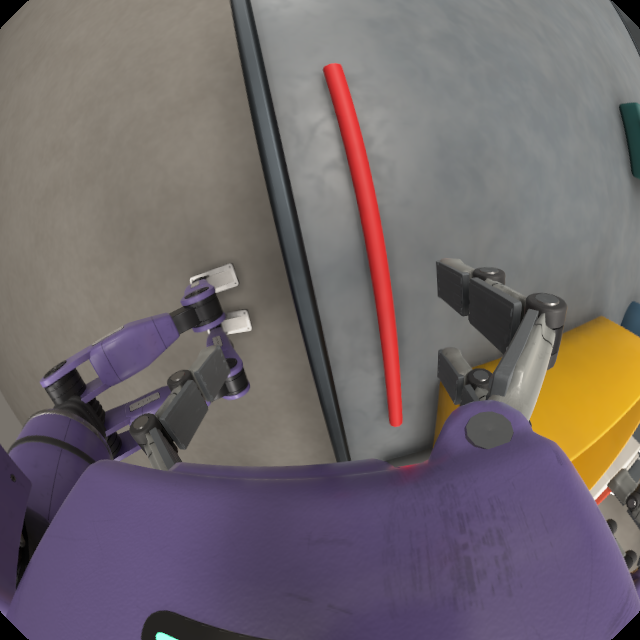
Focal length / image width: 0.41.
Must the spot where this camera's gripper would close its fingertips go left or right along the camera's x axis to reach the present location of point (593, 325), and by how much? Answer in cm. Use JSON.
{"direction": "right", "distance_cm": 46.6}

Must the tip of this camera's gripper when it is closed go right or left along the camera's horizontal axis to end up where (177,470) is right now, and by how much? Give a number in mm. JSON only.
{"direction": "left", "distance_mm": 32}

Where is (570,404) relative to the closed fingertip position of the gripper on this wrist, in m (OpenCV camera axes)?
(0.268, 0.079, 0.033)

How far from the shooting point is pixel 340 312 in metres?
0.258

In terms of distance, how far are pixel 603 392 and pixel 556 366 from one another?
3.12 inches

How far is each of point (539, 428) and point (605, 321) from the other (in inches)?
12.92

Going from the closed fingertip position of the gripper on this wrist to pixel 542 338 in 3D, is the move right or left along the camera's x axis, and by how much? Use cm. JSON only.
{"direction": "right", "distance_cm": 5.4}

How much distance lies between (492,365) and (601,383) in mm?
162

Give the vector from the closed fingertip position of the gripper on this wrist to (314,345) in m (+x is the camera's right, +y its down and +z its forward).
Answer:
(-0.010, 0.012, 0.112)

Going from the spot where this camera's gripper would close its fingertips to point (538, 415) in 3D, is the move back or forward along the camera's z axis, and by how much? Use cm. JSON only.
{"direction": "forward", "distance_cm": 4.3}

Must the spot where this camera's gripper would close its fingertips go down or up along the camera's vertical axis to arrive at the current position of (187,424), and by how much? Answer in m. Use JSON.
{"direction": "down", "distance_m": 0.035}

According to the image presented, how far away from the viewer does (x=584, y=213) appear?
8.59 inches

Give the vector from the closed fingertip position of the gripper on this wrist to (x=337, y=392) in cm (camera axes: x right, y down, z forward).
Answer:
(1.6, 7.2, 14.9)

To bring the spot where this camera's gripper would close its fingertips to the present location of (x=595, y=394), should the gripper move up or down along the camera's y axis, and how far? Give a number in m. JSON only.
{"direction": "down", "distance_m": 0.073}

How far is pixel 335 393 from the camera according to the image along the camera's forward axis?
11.33 inches

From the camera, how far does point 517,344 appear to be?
47 mm

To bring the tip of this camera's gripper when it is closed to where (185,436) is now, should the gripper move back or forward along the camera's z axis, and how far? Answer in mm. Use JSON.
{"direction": "back", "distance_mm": 46}

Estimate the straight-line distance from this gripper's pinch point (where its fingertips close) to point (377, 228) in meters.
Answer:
0.121

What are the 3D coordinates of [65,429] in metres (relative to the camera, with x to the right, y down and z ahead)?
(-0.426, 0.183, 0.259)

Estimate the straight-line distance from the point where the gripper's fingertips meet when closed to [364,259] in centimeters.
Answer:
12.2
